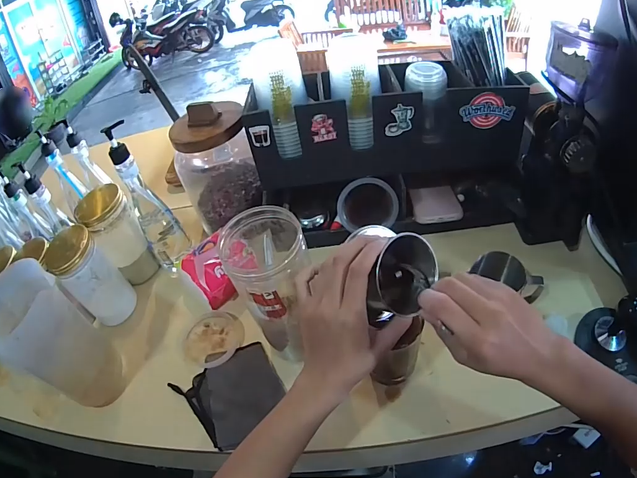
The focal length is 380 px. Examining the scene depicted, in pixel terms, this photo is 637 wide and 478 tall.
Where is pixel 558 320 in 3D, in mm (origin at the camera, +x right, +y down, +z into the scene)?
(341, 119, 458)

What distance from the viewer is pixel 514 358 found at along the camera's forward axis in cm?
23.6

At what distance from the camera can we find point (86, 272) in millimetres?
482

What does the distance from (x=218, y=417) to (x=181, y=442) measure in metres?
0.068

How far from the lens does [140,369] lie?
0.514m

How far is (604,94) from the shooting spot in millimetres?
391

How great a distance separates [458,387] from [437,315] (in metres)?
0.259

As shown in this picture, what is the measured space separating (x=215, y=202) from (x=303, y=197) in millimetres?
153

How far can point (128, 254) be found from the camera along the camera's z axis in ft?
1.911

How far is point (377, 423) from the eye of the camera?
1.383 ft

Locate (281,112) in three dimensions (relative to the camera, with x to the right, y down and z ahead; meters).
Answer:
(-0.052, -0.176, 0.510)

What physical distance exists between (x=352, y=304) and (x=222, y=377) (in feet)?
0.925

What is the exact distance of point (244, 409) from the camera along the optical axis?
0.452m

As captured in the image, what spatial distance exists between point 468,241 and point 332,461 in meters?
0.613

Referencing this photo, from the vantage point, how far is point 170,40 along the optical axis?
5.453 m

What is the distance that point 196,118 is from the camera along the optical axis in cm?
54.4

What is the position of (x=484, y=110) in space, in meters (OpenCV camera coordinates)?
(0.231, -0.181, 0.477)
